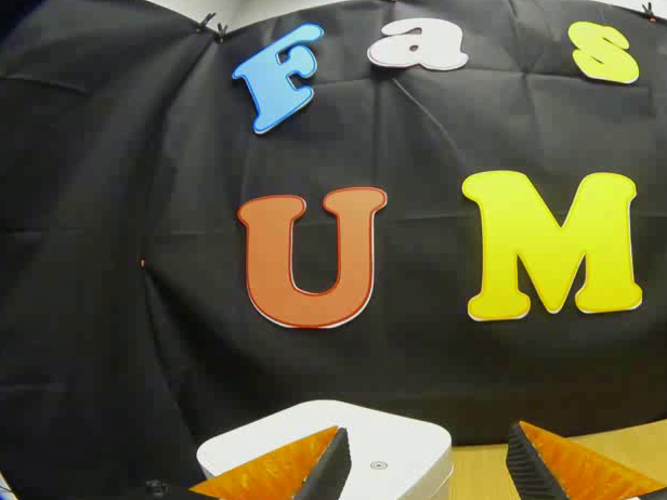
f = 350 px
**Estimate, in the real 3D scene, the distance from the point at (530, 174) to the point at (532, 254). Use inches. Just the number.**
6.7

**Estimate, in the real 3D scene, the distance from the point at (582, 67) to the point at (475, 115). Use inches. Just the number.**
12.9

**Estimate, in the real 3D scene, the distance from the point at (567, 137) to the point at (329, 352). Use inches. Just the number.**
25.3

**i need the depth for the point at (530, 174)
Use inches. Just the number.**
21.0

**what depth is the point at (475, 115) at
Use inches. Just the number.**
23.1

